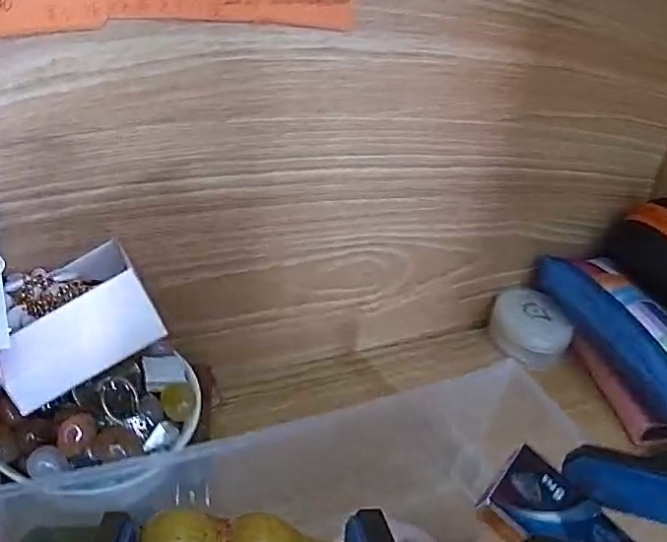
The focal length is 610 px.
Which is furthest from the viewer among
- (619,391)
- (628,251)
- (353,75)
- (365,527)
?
(628,251)

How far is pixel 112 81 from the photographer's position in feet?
0.818

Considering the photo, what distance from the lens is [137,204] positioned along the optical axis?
28.5 centimetres

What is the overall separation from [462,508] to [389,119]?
0.214 meters

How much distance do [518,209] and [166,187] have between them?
0.813 ft

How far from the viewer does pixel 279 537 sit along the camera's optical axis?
0.108 metres

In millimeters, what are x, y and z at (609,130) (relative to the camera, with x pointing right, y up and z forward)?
(209, 112, 419)

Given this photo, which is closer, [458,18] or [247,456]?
[247,456]

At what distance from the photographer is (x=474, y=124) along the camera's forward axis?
36.1 centimetres

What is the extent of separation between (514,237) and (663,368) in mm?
141

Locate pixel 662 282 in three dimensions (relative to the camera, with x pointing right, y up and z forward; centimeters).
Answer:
(24.3, 0.1, 40.1)

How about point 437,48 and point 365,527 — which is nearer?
point 365,527

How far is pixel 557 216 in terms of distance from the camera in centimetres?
44.0

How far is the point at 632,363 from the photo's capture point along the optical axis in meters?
0.373

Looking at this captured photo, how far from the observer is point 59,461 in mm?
221

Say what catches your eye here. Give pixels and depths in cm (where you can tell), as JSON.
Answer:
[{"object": "white box", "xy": [83, 339], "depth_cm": 22.5}, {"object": "clear plastic bin", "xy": [297, 443]}]

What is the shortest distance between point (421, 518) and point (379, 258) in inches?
6.29

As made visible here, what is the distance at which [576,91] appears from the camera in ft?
1.261
